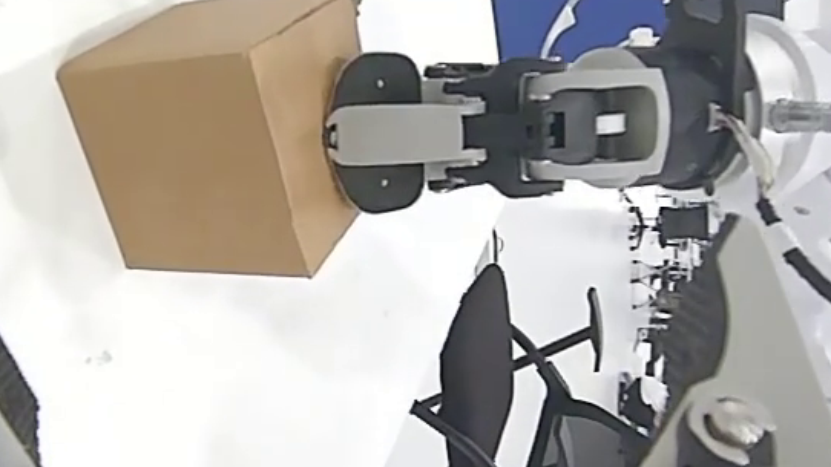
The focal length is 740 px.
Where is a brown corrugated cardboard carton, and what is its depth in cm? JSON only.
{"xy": [198, 114], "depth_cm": 23.9}
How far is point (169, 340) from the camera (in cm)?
30.8
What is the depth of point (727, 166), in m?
0.283
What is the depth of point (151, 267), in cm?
28.0
